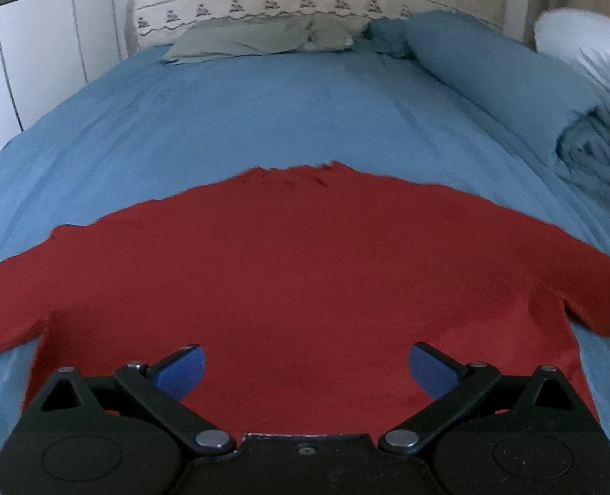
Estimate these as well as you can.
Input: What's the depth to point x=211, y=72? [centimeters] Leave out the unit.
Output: 72.4
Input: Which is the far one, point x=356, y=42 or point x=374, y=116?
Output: point x=356, y=42
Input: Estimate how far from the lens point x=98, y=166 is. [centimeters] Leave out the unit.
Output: 38.8
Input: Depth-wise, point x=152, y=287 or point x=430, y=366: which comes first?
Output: point x=430, y=366
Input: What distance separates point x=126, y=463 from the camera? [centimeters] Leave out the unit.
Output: 4.4
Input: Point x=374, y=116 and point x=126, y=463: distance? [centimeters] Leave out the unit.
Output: 55.4
